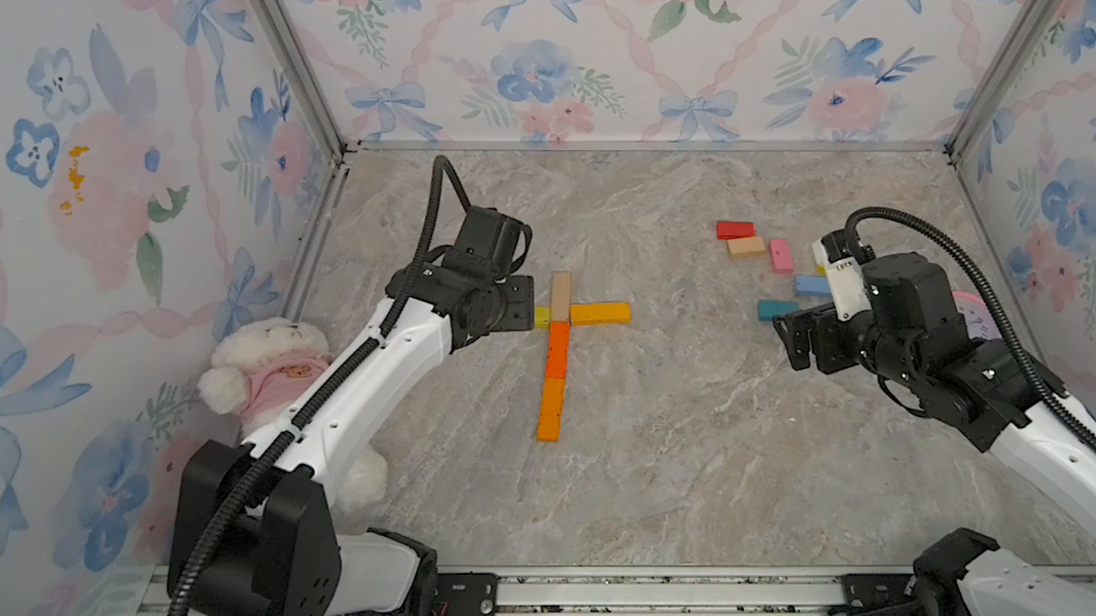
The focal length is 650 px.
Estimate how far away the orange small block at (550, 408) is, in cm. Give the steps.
True span ~ 8.8 cm
Endpoints: (550, 376), (550, 441)
Apparent span = 441 - 376 = 65 px
Depth = focal length * true span / apparent span = 650 * 8.8 / 65 = 88.0 cm
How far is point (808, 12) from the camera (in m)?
1.047
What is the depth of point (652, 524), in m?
0.816
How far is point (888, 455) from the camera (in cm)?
87.3
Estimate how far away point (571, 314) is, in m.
0.990
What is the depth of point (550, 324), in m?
0.983
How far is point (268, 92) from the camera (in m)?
1.043
